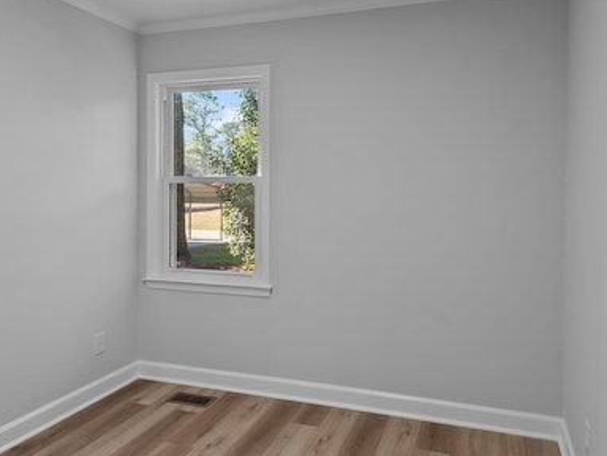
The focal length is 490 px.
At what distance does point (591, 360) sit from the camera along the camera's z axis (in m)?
2.00

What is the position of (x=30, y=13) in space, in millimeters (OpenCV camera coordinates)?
(-1563, -1242, 2877)

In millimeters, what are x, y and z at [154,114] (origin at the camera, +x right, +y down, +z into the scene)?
(-1106, -853, 3713)

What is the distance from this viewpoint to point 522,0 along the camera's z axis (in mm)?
2658

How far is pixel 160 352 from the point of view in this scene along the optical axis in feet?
12.6

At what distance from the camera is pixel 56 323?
3.19 m

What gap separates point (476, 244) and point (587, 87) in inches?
44.1

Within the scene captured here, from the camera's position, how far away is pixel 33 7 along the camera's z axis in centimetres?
289

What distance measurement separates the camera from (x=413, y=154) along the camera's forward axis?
9.78ft

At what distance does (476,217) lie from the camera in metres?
2.87

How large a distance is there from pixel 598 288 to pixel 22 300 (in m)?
2.97

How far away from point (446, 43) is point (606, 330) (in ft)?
6.12

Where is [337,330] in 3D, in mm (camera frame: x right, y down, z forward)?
(233, 661, 3269)

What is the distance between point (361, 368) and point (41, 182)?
89.1 inches

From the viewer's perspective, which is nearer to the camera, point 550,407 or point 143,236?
point 550,407

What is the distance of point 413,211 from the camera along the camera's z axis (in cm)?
301

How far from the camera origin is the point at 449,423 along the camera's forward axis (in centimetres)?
300

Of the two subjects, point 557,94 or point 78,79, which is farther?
point 78,79

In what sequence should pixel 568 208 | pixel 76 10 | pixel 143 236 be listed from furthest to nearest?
1. pixel 143 236
2. pixel 76 10
3. pixel 568 208

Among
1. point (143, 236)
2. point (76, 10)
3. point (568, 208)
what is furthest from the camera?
point (143, 236)

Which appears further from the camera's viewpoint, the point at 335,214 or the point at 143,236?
the point at 143,236

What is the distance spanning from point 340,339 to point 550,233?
1.47 meters

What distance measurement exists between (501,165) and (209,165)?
2.08 m
